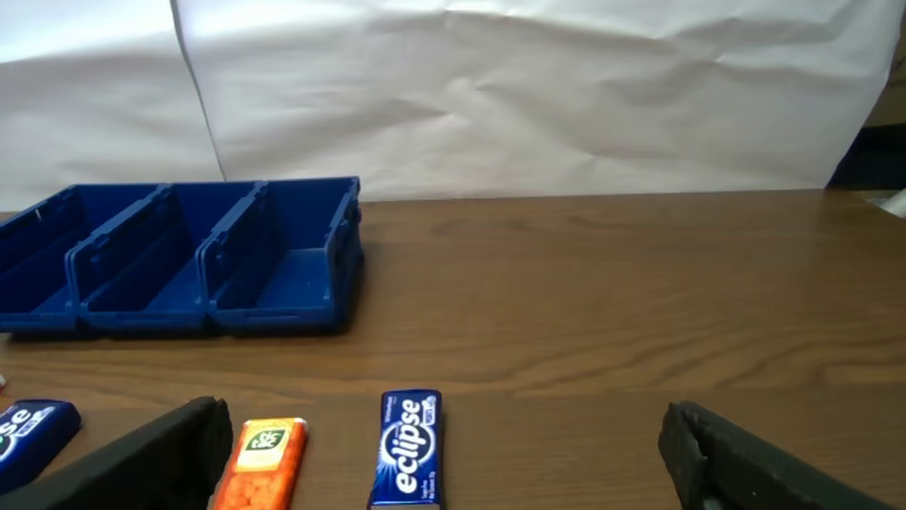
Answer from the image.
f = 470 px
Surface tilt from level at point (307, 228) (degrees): 90
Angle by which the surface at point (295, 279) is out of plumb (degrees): 89
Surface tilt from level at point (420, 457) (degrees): 10
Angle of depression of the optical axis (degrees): 30
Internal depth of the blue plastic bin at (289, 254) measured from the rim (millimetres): 79
